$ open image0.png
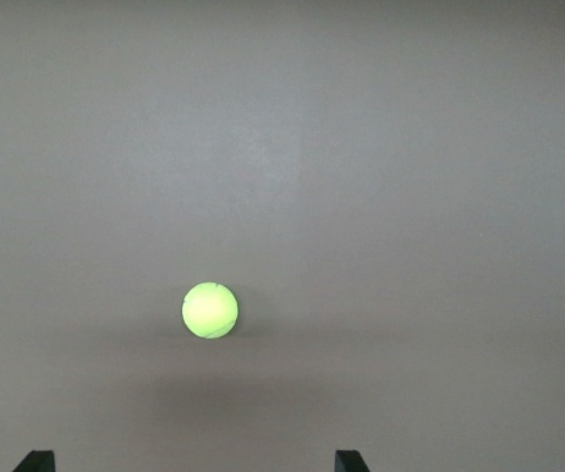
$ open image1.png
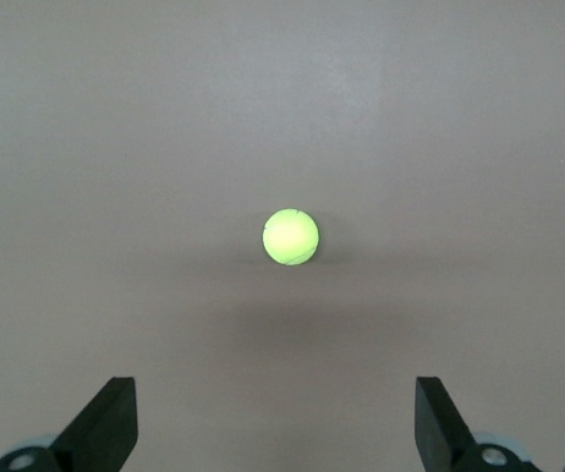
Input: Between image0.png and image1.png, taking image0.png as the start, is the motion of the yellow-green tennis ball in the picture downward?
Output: No
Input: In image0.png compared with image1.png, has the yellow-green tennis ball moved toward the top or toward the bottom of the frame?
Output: Toward the bottom
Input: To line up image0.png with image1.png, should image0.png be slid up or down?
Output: Up
